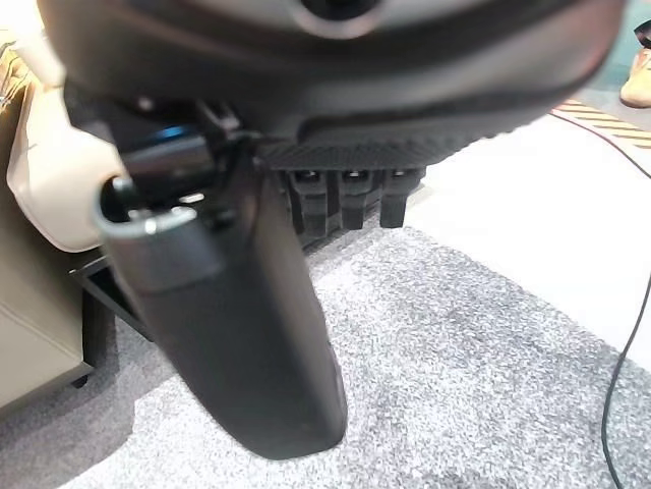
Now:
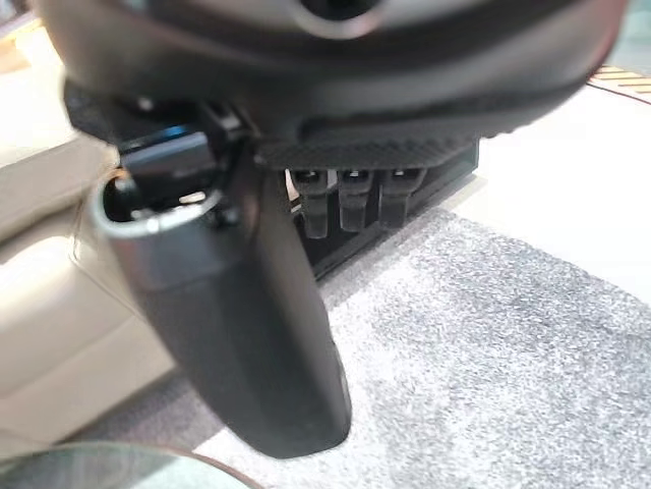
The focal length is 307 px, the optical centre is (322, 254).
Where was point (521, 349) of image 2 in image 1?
[453, 365]
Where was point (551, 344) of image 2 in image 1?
[483, 361]
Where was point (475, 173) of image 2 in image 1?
[423, 182]
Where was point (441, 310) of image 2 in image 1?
[378, 320]
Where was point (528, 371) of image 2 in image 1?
[458, 389]
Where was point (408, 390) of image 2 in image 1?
hidden
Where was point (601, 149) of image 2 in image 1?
[542, 169]
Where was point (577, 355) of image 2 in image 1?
[507, 373]
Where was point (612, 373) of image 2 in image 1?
[541, 393]
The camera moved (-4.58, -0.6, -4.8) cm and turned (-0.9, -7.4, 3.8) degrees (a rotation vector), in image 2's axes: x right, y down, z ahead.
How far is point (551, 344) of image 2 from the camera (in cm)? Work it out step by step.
Same point in image 1: (483, 361)
Lens distortion: small
Without the rotation = (483, 361) rotated by (0.9, 7.4, -3.8) degrees = (544, 351)
Parallax in x = 544 - 551 = -7 px, too small to triangulate
Depth by eye: about 44.3 cm
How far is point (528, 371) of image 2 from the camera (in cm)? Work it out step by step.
Same point in image 1: (458, 389)
Lens distortion: small
Without the rotation = (458, 389) rotated by (0.9, 7.4, -3.8) degrees = (517, 381)
Parallax in x = 517 - 528 = -11 px
Pixels from centre = 517 - 322 = 195 px
Depth = (focal length * move right - pixels from centre * move ahead) / parallax = (307 * (-4.58) - 195 * (-4.8)) / (-11) = (-1406.06 - (-936)) / (-11) = -470.06 / (-11) = 42.7 cm
